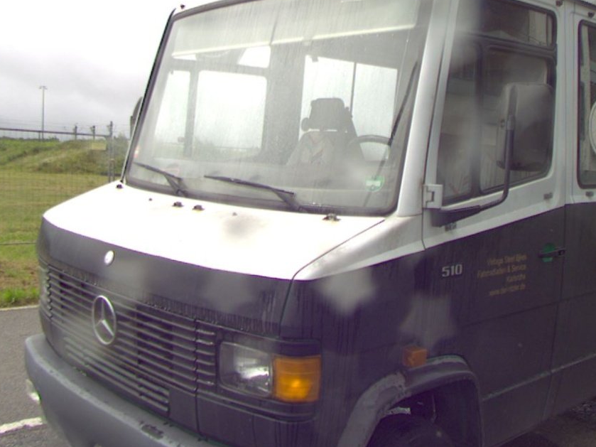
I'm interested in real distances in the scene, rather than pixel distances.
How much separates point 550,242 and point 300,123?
6.69 feet

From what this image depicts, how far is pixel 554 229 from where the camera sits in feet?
10.6

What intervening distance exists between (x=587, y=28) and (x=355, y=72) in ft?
6.59

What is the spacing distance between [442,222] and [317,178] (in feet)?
1.88

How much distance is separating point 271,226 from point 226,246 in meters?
0.21

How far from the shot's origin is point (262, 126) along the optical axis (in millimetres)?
4608

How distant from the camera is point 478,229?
2.82m

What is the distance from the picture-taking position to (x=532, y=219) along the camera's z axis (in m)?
3.10

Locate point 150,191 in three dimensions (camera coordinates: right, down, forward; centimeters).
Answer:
(-73, -15, 344)

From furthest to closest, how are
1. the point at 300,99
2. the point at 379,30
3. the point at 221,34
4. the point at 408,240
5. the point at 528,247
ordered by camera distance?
the point at 300,99, the point at 221,34, the point at 528,247, the point at 379,30, the point at 408,240

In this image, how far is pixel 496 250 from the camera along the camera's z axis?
2852 mm

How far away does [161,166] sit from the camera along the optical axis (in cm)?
359

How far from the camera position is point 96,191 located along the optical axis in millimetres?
3620

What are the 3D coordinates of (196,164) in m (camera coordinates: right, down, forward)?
(-0.52, -0.29, 3.59)

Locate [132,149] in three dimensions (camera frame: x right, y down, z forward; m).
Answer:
(-0.92, -0.39, 3.86)

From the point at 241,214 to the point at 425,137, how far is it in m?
0.77

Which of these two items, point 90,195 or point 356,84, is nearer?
point 90,195

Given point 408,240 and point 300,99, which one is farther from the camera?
point 300,99

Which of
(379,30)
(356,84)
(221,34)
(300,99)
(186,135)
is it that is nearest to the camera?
(379,30)

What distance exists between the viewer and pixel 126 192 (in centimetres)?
390

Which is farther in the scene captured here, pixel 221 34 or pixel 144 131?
pixel 144 131

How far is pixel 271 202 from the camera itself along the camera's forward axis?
2.88m

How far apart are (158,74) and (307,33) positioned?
1.09 m
